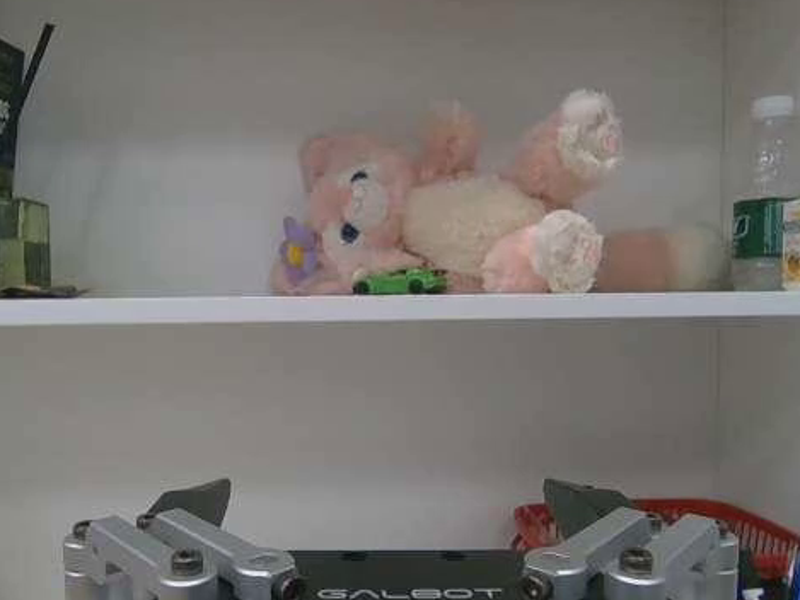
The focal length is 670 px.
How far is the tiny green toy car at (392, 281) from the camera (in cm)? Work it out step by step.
True span ~ 7.6 cm
Edge pixels: (357, 281), (446, 281)
Span in pixels = 446 - 357 = 89 px
Depth = focal length * true span / span in pixels = 670 * 7.6 / 89 = 57.2 cm
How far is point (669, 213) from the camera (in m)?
0.740
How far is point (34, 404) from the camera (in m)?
0.708
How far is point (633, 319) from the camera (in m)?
0.747
